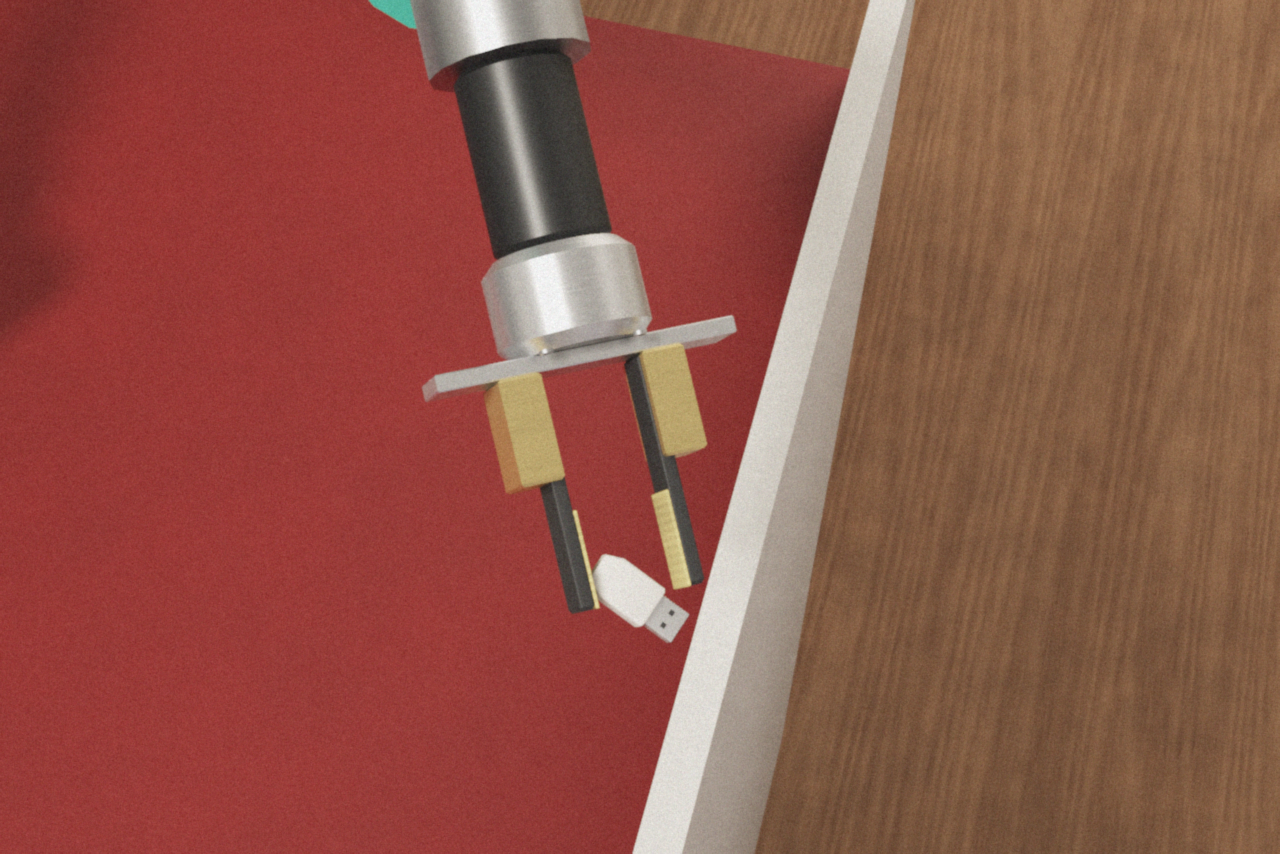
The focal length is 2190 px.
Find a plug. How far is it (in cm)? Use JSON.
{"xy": [636, 597], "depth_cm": 75.6}
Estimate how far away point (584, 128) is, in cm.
76.5
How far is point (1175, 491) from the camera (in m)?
2.349
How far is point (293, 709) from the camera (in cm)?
112.8
